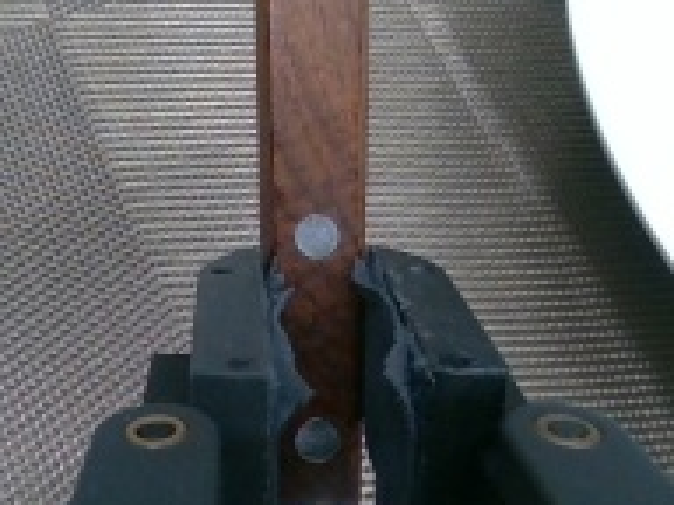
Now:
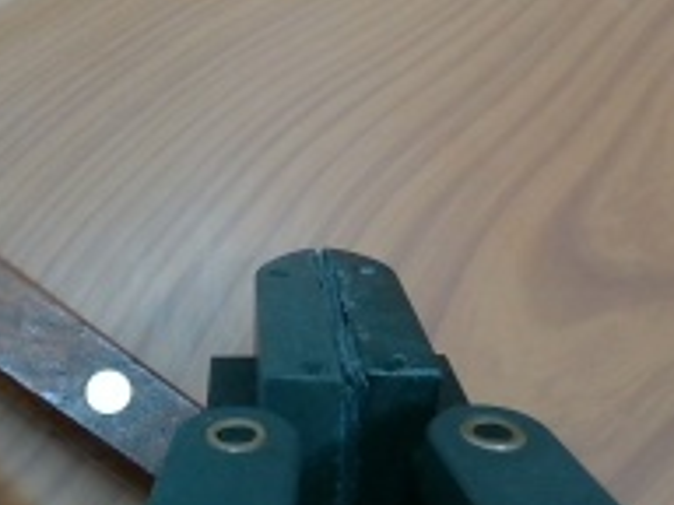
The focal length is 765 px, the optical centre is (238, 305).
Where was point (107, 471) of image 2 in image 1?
out of view
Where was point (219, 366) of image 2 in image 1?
on the gripper
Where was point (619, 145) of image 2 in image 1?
out of view
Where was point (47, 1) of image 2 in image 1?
out of view
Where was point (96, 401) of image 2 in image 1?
out of view
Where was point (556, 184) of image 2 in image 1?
out of view
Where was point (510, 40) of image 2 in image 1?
out of view
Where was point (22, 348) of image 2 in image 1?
out of view
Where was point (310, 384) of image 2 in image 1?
on the gripper
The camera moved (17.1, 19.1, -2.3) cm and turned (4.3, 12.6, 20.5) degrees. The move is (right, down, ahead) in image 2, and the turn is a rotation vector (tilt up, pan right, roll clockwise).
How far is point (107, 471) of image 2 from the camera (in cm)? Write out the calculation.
Match in image 1: out of view, so can't triangulate
Estimated depth ≈ 10.8 cm
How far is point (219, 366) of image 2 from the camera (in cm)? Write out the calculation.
Match in image 1: it moves with the camera, so can't triangulate
Estimated depth ≈ 9.4 cm
